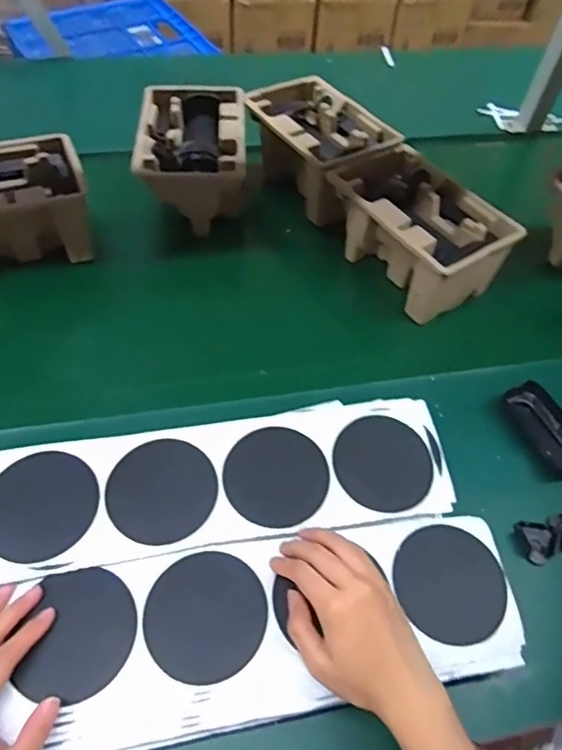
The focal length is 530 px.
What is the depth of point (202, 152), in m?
0.71
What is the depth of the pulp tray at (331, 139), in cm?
80.0
